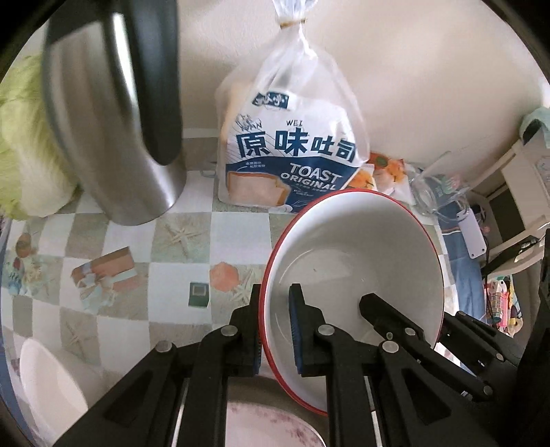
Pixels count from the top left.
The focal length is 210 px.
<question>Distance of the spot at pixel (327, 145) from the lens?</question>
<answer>14.9 cm.</answer>
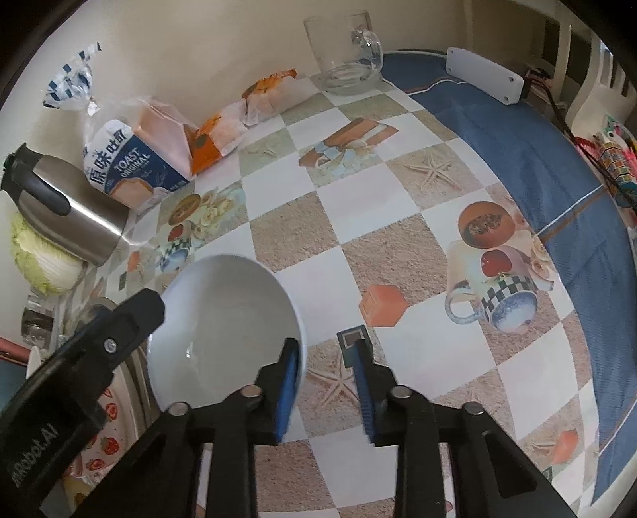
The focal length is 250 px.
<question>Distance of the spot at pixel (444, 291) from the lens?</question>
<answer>14.8 cm.</answer>
